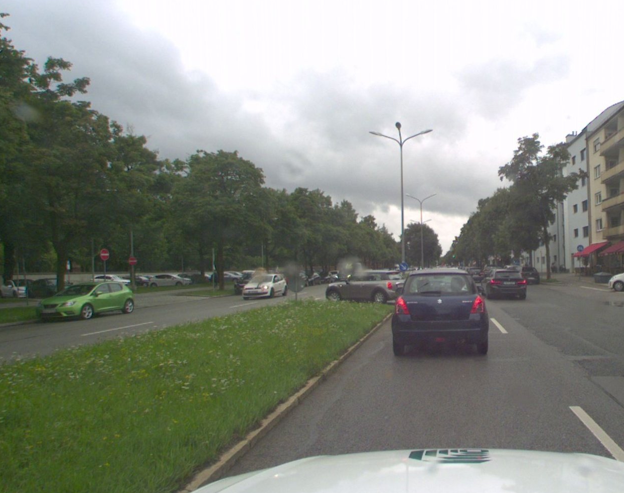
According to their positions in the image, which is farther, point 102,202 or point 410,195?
point 410,195

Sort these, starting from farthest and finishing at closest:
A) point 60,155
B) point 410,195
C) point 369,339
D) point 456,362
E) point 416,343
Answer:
point 410,195 > point 60,155 > point 369,339 > point 416,343 > point 456,362

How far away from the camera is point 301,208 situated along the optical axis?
5789 cm

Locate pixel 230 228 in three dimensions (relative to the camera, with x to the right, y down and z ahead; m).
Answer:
(-5.94, -1.35, 42.25)

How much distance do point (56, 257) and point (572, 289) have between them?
61.9 metres

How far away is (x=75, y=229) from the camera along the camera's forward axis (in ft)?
83.8

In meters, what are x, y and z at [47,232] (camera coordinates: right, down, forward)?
(-21.32, -1.02, 49.06)

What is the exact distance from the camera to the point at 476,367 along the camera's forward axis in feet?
24.2

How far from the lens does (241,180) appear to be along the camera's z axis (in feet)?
135

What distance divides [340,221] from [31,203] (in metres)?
42.3

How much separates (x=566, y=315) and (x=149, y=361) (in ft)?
38.7

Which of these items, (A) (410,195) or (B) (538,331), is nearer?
(B) (538,331)

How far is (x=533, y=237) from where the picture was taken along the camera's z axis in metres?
43.3

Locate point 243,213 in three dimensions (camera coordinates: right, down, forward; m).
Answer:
(-4.57, -2.35, 38.96)

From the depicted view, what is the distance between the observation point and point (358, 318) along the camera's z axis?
11.3 meters

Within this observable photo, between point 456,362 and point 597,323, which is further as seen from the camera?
point 597,323

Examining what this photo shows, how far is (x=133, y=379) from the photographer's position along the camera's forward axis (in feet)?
21.8

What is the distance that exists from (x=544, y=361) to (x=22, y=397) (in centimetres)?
655

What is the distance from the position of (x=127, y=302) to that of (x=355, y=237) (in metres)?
58.1

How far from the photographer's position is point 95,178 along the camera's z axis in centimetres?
2711

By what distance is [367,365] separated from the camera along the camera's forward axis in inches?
299

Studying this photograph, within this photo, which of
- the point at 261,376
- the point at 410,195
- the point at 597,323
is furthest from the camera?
the point at 410,195

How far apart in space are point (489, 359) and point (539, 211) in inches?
1261
